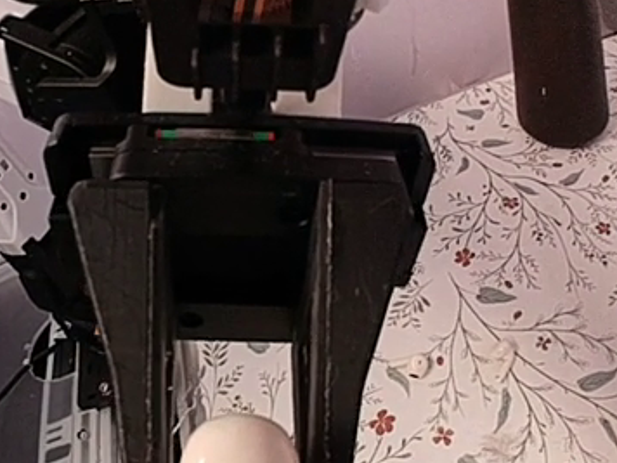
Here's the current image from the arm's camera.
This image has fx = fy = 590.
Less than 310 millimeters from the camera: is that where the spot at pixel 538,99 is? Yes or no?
no
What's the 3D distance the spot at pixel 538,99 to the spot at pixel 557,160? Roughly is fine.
around 61 millimeters
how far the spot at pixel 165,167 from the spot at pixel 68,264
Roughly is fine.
around 364 millimeters
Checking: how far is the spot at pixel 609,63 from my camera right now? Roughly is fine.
around 625 millimeters
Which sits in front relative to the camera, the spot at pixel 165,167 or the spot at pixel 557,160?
the spot at pixel 165,167
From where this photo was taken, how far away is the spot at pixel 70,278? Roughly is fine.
around 462 millimeters
